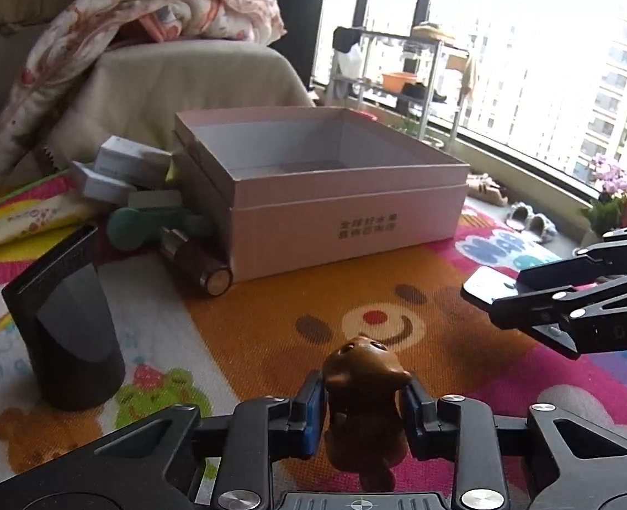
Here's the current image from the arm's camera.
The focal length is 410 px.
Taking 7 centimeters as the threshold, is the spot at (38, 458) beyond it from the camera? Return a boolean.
true

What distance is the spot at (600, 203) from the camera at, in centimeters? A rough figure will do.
It's about 145 centimeters away.

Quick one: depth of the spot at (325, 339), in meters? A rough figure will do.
0.23 meters.

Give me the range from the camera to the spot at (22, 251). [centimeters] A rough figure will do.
Close to 26 centimeters.

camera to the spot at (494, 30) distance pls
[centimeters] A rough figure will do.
Somewhere near 214 centimeters.

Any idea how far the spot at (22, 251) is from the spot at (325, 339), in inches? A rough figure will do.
About 10 inches apart.

